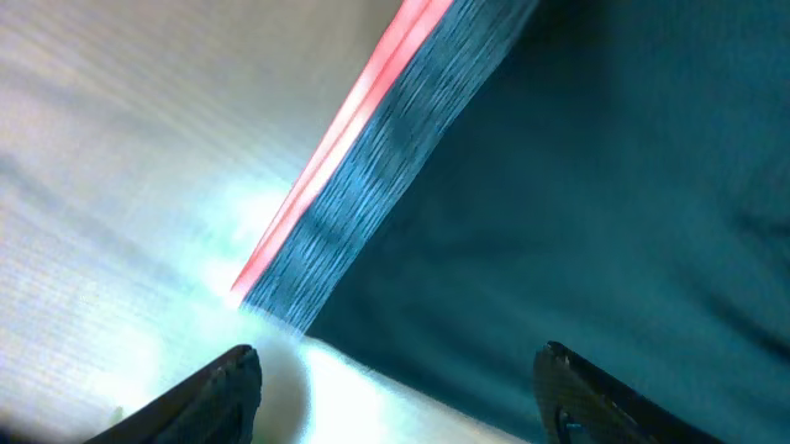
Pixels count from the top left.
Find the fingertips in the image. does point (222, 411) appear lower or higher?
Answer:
lower
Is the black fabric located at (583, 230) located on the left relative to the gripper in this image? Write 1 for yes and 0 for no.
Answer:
0
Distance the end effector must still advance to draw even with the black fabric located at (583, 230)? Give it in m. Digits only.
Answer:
0.135
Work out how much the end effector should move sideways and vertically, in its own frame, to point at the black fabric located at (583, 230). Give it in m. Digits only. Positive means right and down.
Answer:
0.107, 0.033
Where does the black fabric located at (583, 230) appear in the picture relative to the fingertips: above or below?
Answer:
above
